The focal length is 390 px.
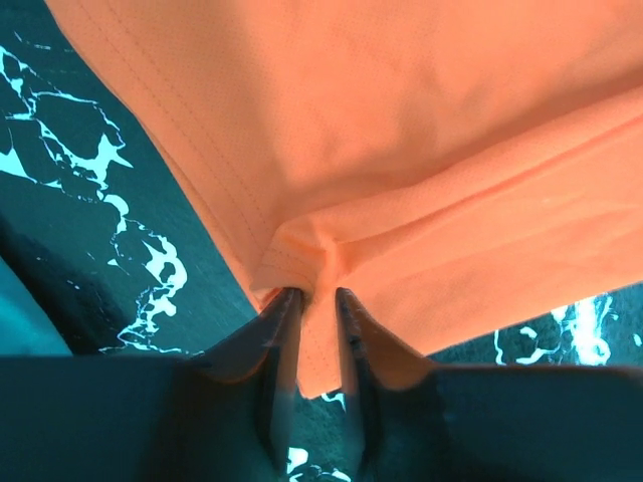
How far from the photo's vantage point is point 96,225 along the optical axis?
0.162 meters

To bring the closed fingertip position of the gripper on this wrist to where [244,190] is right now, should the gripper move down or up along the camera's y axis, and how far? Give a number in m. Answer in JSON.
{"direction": "up", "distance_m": 0.041}

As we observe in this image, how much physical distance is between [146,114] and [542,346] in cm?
22.9

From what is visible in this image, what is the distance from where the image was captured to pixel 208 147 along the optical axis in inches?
5.77

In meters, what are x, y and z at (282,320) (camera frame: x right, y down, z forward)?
(-0.011, 0.020, 0.104)

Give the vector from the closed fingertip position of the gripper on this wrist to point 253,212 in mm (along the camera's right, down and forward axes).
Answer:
(-26, -32, 9)

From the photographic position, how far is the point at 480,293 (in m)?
0.184

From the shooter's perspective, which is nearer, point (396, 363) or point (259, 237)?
point (396, 363)

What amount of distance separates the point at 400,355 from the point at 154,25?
0.127m

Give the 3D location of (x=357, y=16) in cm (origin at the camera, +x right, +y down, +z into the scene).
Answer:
(1.1, -7.7, 13.0)

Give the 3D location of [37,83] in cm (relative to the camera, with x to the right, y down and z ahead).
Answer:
(-9.9, -5.6, 13.5)

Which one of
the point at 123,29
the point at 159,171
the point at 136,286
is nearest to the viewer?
the point at 123,29

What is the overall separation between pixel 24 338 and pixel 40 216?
2.09 inches

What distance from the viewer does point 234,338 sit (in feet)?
0.302

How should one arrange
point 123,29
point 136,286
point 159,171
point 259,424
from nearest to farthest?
point 259,424 → point 123,29 → point 159,171 → point 136,286

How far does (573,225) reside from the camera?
17.5cm

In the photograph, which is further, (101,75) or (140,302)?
(140,302)

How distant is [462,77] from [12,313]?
0.201 metres

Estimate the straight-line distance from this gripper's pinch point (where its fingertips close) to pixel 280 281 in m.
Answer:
0.016

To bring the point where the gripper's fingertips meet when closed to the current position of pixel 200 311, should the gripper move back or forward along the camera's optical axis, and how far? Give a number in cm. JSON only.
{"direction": "forward", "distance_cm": 3.8}

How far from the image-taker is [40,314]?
6.65 inches

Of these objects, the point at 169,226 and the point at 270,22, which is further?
the point at 169,226

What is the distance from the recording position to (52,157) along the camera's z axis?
0.147 metres

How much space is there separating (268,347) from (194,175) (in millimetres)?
90

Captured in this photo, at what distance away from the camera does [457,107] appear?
0.146 m

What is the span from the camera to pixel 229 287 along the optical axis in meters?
0.182

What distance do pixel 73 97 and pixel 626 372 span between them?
168 mm
